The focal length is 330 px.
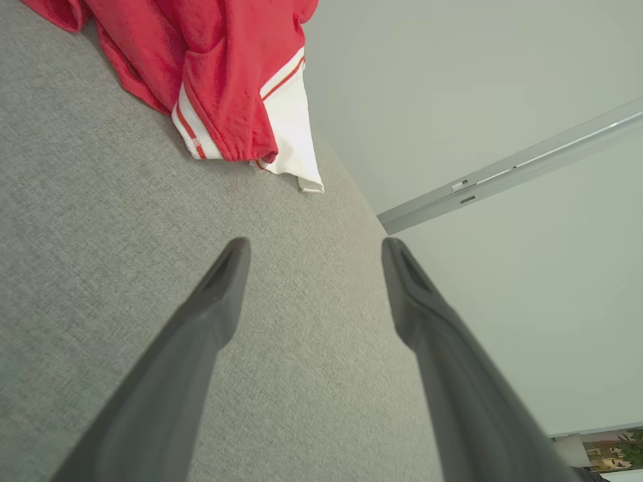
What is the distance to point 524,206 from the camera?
2.583ft

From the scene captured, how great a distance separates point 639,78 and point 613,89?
4.3cm

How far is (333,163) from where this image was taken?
0.433m

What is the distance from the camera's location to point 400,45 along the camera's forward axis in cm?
64.1

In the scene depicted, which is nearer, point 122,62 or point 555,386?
point 122,62

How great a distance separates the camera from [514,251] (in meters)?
0.857

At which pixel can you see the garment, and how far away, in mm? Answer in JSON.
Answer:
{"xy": [211, 66], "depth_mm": 188}

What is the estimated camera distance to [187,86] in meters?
0.188

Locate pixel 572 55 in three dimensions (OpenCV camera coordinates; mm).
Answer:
(473, -349, 603)

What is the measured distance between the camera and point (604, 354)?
97.1 cm

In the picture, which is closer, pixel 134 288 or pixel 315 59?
pixel 134 288

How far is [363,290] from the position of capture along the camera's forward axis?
1.144 feet

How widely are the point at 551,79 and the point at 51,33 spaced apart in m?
0.790

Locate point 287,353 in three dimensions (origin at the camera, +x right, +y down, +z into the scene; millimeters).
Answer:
(-23, 77, 225)

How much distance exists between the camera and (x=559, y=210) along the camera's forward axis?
77.5cm

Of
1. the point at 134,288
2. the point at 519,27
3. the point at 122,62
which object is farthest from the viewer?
the point at 519,27

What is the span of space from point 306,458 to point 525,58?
0.756m

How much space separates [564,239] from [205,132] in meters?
0.907
